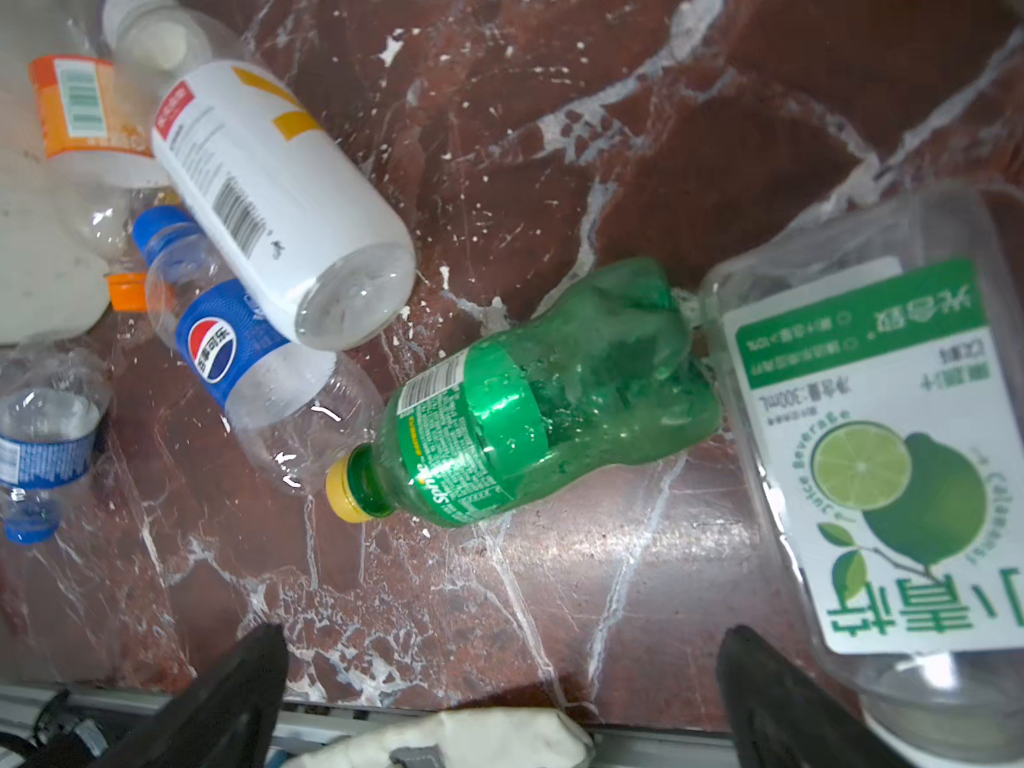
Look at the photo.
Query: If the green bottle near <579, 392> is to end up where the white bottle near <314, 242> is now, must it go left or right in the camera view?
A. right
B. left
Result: B.
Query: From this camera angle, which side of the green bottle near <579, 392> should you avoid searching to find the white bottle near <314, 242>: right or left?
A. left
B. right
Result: B.
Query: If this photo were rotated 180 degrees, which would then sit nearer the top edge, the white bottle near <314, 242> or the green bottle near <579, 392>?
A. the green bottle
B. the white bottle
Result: A.
